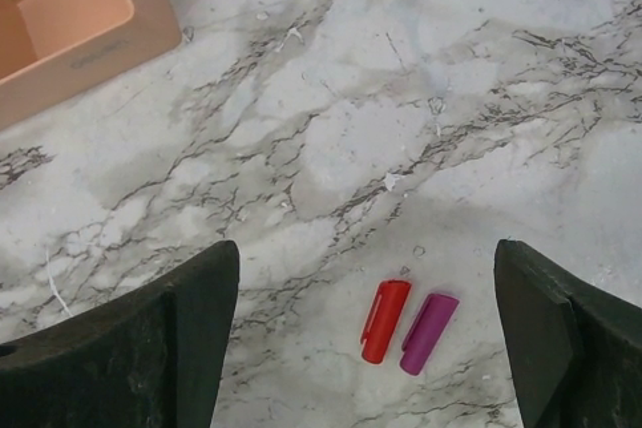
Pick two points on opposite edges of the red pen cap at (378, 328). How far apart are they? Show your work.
Physical size ≈ 4.1 cm
Edges: (367, 359), (397, 280)
Size in pixels = √((397 − 367)² + (359 − 280)²) = 85 px
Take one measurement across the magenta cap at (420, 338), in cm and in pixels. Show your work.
Physical size ≈ 4.1 cm
Edges: (404, 369), (445, 295)
Size in pixels = √((445 − 404)² + (369 − 295)²) = 85 px
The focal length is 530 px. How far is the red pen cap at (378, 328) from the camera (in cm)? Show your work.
Distance from the camera = focal length × physical size / size in pixels = 530 × 4.1 / 85 = 25.6 cm
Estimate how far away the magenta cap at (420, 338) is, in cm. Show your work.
Distance from the camera = focal length × physical size / size in pixels = 530 × 4.1 / 85 = 25.6 cm
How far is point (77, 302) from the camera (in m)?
0.282
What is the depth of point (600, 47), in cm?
24.8
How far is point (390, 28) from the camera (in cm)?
26.1
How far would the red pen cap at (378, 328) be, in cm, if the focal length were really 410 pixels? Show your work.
Distance from the camera = focal length × physical size / size in pixels = 410 × 4.1 / 85 = 19.8 cm
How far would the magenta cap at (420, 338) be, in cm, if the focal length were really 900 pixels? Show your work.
Distance from the camera = focal length × physical size / size in pixels = 900 × 4.1 / 85 = 43.4 cm
